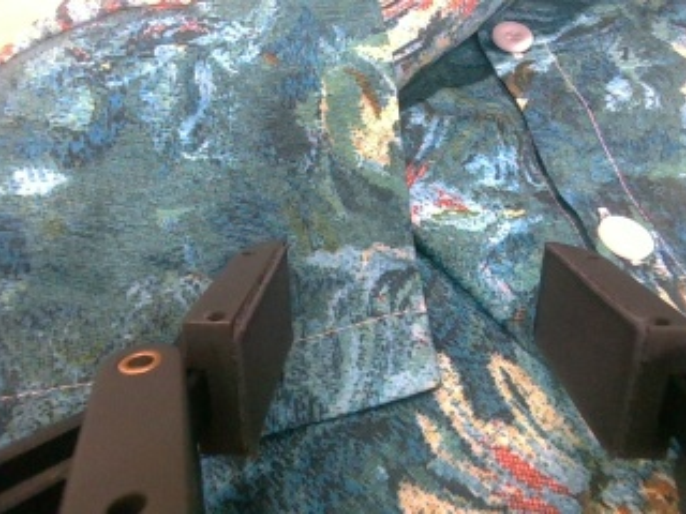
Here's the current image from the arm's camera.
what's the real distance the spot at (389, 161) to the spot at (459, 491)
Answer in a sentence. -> The distance is about 0.073 metres.
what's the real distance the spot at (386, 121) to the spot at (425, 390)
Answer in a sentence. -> The distance is about 0.066 metres.
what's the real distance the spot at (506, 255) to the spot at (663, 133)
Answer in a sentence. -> The distance is about 0.064 metres.
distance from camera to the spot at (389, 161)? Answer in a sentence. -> It's roughly 0.107 metres from the lens.
